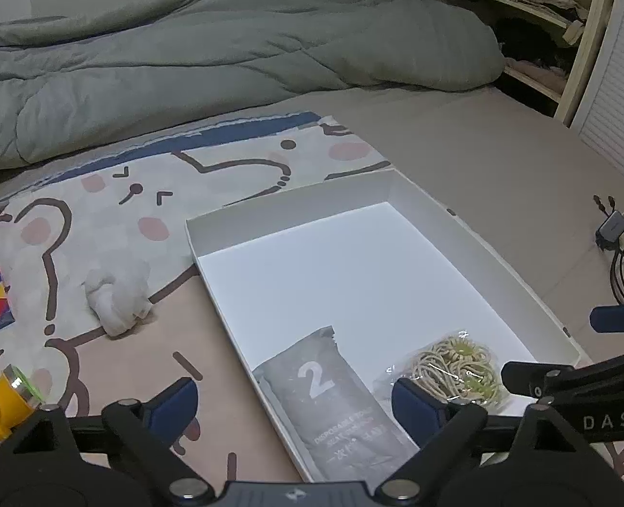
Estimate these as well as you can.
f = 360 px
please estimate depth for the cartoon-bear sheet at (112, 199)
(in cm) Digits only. 41
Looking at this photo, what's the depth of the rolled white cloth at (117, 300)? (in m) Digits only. 0.28
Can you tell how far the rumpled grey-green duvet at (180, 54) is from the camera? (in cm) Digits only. 61
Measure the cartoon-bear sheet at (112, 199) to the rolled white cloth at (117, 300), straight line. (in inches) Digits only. 8
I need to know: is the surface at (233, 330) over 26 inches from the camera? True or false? false
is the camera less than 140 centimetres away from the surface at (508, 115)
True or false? true
